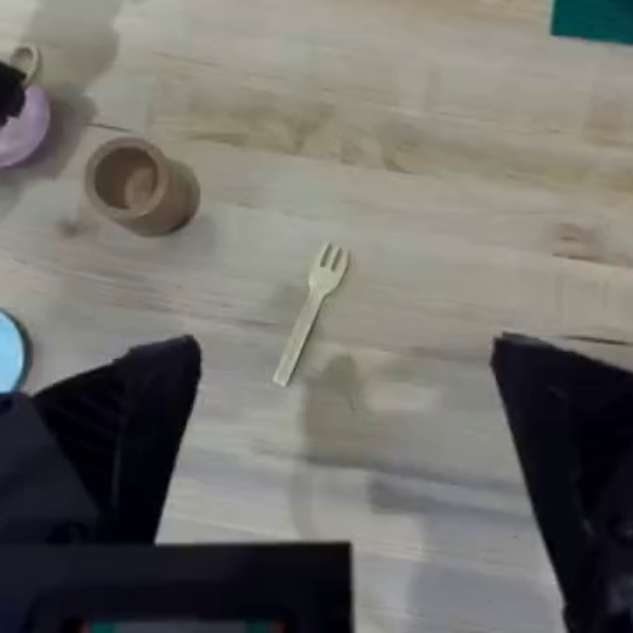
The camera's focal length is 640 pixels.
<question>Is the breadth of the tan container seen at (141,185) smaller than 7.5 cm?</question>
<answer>yes</answer>
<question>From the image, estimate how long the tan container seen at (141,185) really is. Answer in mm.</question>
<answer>79 mm</answer>
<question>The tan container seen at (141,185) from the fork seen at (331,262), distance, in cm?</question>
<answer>15.0 cm</answer>
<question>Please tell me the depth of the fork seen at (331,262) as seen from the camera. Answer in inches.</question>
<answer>19.0 in</answer>
